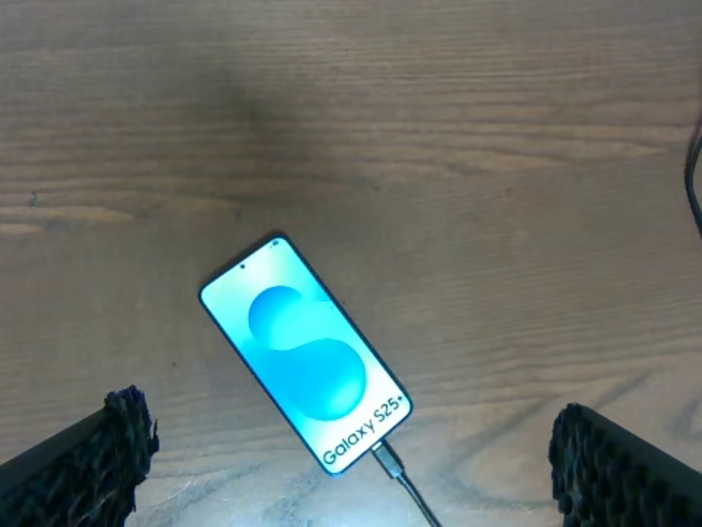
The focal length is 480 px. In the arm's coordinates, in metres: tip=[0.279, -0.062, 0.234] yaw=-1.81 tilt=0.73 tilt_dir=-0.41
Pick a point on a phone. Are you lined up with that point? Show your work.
Phone: at (334, 388)
Spot straight below the gripper: (297, 401)
Offset right in the picture ~ 0.024 m
Offset up in the picture ~ 0.009 m
Picture right, in the arm's axes = (cos(yaw), sin(yaw)) = (cos(-1.81), sin(-1.81)) = (-0.237, -0.972)
Picture up, in the arm's axes = (-sin(yaw), cos(yaw)) = (0.972, -0.237)
Move = offset right * picture right + offset up * picture up = 0.024 * (-0.237, -0.972) + 0.009 * (0.972, -0.237) = (0.003, -0.025) m
New position = tip + move = (0.279, -0.062) + (0.003, -0.025) = (0.282, -0.087) m
Length of the move = sqrt(0.003**2 + (-0.025)**2) = 0.025 m
Lined up (within 0.02 m)? 0.025 >= 0.02, so no
